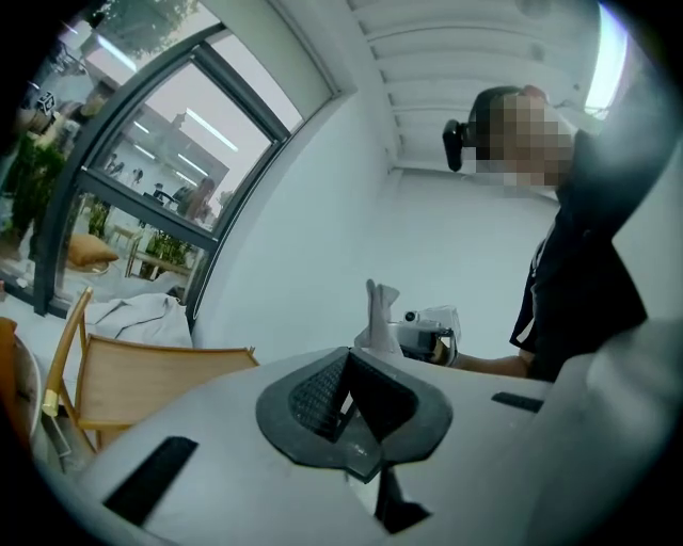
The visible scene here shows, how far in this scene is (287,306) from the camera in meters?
1.006

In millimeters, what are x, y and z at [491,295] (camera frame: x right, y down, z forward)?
(1184, 197, 1018)

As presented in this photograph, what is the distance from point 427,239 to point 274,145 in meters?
1.414

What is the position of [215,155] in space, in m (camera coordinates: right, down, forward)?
(-0.695, -0.631, 0.620)

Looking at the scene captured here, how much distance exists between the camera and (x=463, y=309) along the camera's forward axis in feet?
3.575

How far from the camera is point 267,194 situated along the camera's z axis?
28.67 inches

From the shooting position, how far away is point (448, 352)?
0.672 feet

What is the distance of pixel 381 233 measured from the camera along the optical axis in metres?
1.555

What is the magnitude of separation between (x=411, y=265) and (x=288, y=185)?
1.137 m

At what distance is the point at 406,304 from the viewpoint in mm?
1289

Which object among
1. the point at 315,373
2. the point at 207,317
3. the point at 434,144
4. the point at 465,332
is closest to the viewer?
the point at 315,373

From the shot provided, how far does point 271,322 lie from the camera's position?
930 millimetres

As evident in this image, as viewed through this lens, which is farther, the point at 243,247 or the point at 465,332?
the point at 465,332

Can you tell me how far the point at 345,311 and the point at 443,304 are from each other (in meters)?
0.825

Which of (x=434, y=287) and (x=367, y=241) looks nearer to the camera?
(x=434, y=287)

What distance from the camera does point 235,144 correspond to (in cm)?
68.0

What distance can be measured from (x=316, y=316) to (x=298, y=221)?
744 millimetres
